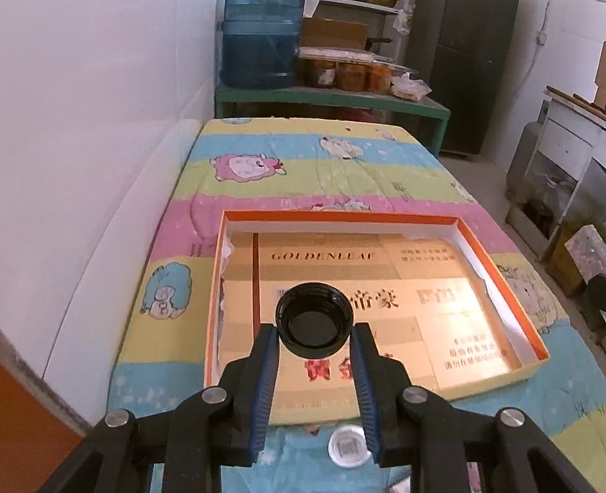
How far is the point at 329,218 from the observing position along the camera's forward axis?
1.227 ft

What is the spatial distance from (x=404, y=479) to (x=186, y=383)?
17.6 cm

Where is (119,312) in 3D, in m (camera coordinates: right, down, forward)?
(-0.166, 0.059, 0.257)

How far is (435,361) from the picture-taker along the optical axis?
25.9 centimetres

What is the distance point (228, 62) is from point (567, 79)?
195.5 cm

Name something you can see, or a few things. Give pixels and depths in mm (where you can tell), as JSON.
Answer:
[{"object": "black cap", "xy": [314, 321], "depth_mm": 127}, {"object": "white cap", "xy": [346, 447], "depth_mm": 197}, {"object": "green bench", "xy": [335, 101], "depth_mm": 963}, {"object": "striped cartoon-print cloth", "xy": [351, 174], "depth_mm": 526}, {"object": "shallow orange-rimmed box", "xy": [500, 280], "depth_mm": 309}, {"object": "blue water jug", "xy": [261, 32]}]

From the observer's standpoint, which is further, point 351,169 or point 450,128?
point 450,128

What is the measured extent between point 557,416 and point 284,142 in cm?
60.9

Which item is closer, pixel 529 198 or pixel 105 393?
pixel 105 393

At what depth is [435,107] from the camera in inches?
39.69

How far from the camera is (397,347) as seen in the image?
0.268 meters

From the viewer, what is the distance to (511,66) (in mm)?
1714

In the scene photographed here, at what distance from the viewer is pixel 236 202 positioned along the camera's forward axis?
428 millimetres

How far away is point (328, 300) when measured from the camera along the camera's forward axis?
0.421 ft

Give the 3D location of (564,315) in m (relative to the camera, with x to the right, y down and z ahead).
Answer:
(0.332, 0.088, 0.309)

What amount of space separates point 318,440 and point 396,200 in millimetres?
364

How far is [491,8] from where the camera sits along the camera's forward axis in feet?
4.565

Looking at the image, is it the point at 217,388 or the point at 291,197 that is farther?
the point at 291,197
